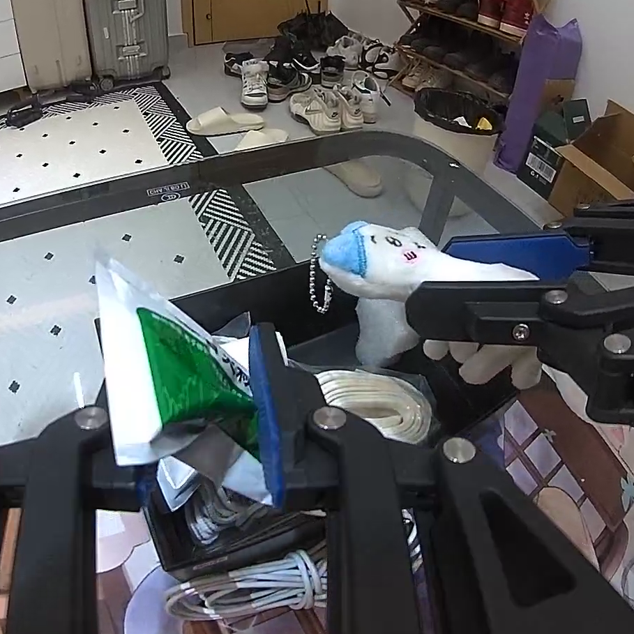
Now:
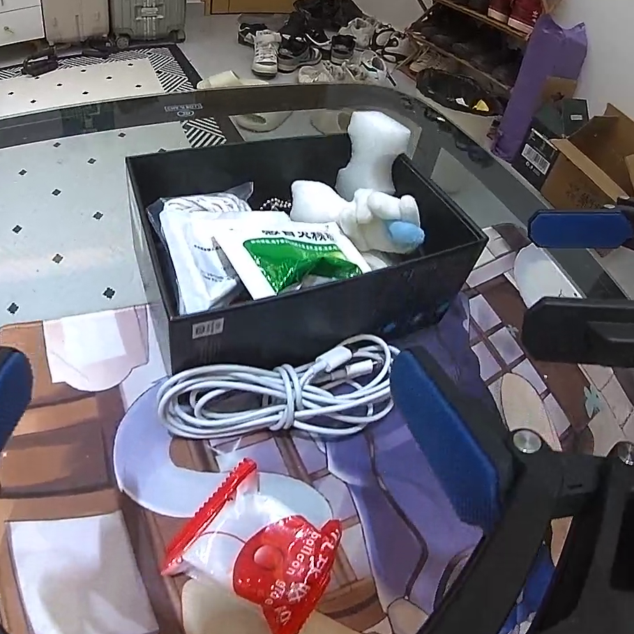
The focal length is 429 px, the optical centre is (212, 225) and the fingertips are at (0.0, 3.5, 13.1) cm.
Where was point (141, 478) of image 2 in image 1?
out of view
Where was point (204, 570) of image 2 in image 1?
out of view
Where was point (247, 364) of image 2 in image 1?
[259, 562]
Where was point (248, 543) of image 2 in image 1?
out of view
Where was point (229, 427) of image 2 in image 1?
[245, 610]
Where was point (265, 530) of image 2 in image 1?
out of view
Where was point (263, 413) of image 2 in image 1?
[281, 598]
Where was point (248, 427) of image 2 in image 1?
[265, 608]
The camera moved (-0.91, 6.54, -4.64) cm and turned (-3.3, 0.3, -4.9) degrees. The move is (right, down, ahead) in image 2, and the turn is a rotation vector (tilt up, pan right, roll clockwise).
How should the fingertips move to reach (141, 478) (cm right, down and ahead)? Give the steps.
In image 1: out of view, so can't triangulate
Depth: about 17.2 cm
Right of the camera: about -3.3 cm
Down from the camera: about 11.7 cm
Offset = (right, down, depth) - fingertips = (-3.3, 11.7, 17.2) - (0.0, 3.5, 13.1) = (-3.3, 8.2, 4.1) cm
Between the fingers? no
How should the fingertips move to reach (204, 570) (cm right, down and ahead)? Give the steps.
In image 1: out of view, so can't triangulate
Depth: about 12.5 cm
Right of the camera: about -0.3 cm
Down from the camera: about 13.2 cm
Offset = (right, down, depth) - fingertips = (-0.3, 13.2, 12.5) - (0.0, 3.5, 13.1) = (-0.3, 9.7, -0.6) cm
Between the fingers? no
